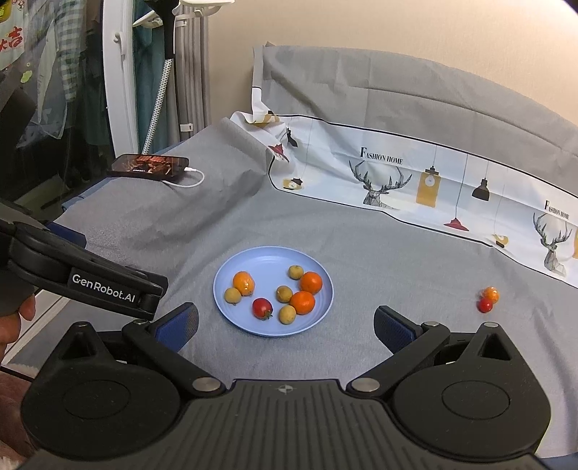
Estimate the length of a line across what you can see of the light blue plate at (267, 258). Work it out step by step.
Physical size: about 19.4 cm
Edge pixels: (212, 287), (333, 296)
Size in the image = sqrt((333 - 212)^2 + (296 - 287)^2) = 121 px
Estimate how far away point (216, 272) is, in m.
0.460
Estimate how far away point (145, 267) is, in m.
0.380
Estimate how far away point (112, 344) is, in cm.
7.4
